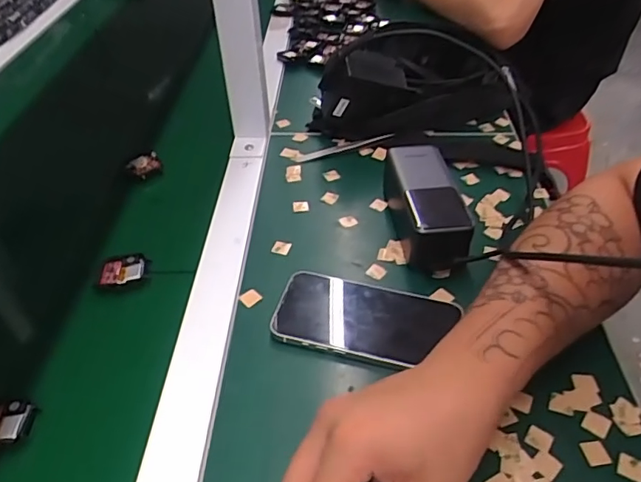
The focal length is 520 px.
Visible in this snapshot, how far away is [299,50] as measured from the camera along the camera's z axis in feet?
2.75

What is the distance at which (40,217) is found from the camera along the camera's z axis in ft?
2.97

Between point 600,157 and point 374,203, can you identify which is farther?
point 600,157

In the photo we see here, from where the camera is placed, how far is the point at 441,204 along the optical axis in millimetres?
466

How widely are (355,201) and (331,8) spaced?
575 millimetres

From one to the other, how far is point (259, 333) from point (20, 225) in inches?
25.17

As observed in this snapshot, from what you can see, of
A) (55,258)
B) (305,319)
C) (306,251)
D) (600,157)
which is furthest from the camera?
(600,157)

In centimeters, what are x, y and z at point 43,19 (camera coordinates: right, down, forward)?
(-52.9, -42.2, 100.2)

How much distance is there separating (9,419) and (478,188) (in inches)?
18.68

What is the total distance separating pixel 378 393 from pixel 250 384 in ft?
0.51

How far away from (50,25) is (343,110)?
74.5 centimetres

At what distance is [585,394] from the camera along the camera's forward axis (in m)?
0.38

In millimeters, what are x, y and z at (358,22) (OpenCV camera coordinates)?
(67, -386, 930)

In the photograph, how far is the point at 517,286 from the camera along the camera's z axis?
0.36 metres

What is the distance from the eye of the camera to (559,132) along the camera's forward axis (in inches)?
48.87

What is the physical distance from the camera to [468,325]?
34.1 cm

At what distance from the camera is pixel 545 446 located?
1.144 feet

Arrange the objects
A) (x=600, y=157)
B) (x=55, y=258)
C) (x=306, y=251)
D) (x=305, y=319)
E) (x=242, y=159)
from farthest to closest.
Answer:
1. (x=600, y=157)
2. (x=55, y=258)
3. (x=242, y=159)
4. (x=306, y=251)
5. (x=305, y=319)

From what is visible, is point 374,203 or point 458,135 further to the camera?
point 458,135

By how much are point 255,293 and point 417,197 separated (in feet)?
0.55

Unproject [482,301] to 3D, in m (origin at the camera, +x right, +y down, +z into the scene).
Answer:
(0.110, 0.041, 0.356)

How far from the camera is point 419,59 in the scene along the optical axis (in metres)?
0.69

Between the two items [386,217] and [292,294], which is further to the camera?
[386,217]
